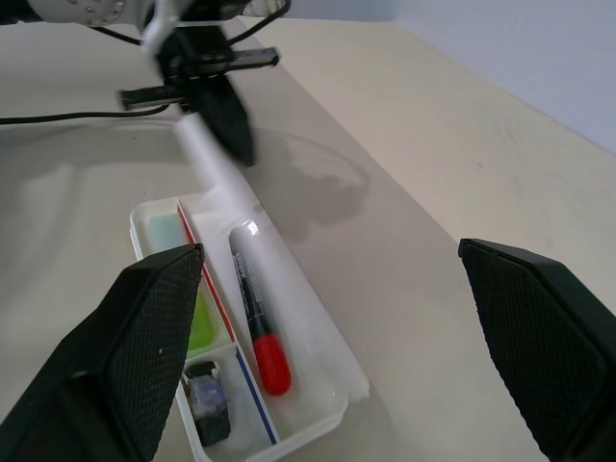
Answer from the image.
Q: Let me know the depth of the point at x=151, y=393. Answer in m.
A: 0.069 m
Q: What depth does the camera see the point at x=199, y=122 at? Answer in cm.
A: 27.0 cm
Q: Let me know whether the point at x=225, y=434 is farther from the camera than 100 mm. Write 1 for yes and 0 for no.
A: 1
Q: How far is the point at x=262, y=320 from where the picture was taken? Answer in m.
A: 0.246 m
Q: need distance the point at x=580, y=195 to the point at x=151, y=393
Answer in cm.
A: 52.7 cm
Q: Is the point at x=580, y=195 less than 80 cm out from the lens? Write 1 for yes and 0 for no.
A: 1
